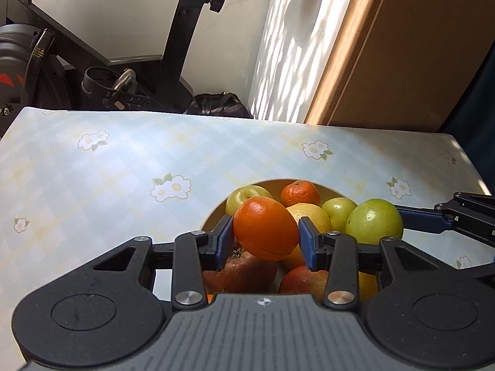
Input: If you removed whichever of the exercise bike at <63, 91> or the green apple at <376, 219> is further right in the image, which would remain?
Output: the exercise bike
Input: Suppose the orange at <264, 228> slid a tiny bit left within the picture. Would its on-screen distance from the exercise bike at <63, 91> grow?
Output: no
Input: A box must be placed so both the orange at <264, 228> and the green apple at <376, 219> are to its left in the image. Which one should it sit just beside, the green apple at <376, 219> or the orange at <264, 228>?
Output: the green apple
Input: A curtain is raised over the photo from its bottom edge. Which of the exercise bike at <63, 91> or the orange at <264, 228> gets covered first?
Output: the orange
